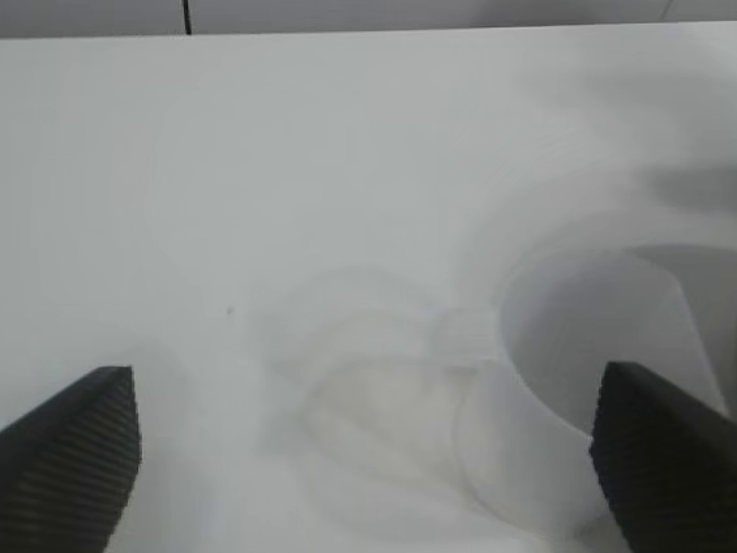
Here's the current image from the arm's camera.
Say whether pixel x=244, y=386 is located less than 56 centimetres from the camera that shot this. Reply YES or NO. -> YES
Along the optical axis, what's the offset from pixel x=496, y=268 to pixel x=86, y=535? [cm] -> -22 centimetres
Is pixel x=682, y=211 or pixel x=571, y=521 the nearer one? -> pixel x=571, y=521
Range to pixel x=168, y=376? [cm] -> 27 centimetres
